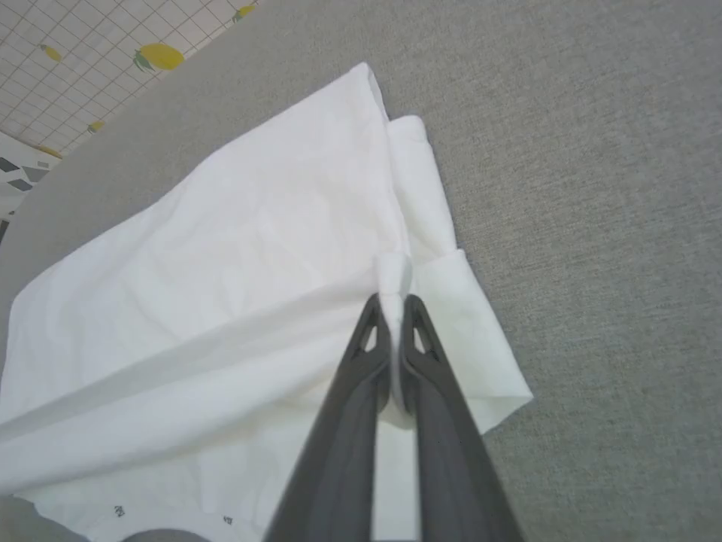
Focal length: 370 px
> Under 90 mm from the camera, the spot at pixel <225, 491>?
No
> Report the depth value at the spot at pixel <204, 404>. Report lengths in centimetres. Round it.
Looks like 17 cm.
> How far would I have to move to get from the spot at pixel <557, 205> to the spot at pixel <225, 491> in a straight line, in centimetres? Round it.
About 19 cm.
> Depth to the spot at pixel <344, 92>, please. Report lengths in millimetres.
Around 197 mm.
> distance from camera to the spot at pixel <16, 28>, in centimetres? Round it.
Maybe 81 cm.
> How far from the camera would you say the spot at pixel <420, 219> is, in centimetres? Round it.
Around 16 cm.
